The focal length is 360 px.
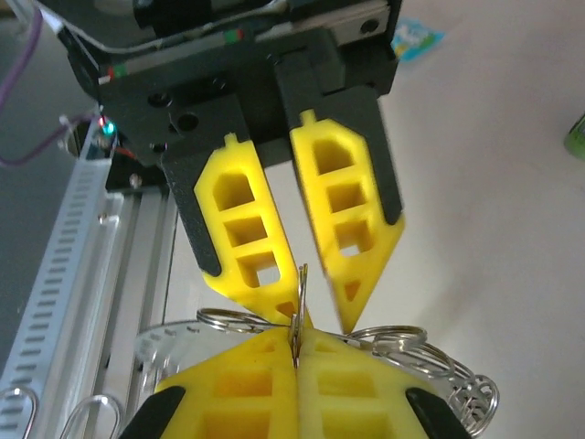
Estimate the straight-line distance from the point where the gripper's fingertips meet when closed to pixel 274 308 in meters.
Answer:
0.015

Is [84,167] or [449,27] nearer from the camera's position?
[84,167]

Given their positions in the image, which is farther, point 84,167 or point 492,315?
point 84,167

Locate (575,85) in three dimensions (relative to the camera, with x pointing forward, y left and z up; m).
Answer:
(0.432, -0.346, 0.163)

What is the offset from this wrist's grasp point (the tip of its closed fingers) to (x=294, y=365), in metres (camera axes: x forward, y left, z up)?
(-0.022, 0.001, 0.004)

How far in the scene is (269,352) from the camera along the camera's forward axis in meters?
0.078

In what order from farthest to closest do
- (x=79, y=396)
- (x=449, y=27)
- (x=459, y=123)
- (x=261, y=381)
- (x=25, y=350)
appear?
(x=449, y=27) → (x=459, y=123) → (x=25, y=350) → (x=79, y=396) → (x=261, y=381)

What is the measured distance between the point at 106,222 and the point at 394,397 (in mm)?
373

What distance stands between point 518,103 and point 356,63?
0.393 metres

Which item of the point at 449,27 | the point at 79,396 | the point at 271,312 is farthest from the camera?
the point at 449,27

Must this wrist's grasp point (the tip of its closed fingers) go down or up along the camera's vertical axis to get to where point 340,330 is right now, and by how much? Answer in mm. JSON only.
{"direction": "down", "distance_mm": 58}

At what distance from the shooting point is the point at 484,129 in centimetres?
40.4

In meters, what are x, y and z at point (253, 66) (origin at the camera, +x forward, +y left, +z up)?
(0.105, 0.011, 0.045)

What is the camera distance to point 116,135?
1.383ft

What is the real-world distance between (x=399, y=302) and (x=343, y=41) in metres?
0.240

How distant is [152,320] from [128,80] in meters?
0.258

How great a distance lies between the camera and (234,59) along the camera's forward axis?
0.103m

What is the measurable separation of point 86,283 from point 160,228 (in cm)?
8.4

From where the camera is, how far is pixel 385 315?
0.301 metres

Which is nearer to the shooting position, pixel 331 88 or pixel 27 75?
pixel 331 88

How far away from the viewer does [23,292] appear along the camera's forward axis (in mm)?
335

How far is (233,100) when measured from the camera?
108mm

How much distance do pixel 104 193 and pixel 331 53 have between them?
35.8cm

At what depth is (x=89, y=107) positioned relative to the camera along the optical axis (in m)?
0.468

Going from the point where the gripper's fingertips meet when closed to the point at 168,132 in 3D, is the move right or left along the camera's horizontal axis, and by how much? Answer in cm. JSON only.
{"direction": "left", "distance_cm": 4.1}

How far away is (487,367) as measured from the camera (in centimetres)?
27.5

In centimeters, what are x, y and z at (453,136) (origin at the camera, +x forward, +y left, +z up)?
(40.2, -18.3, 9.3)
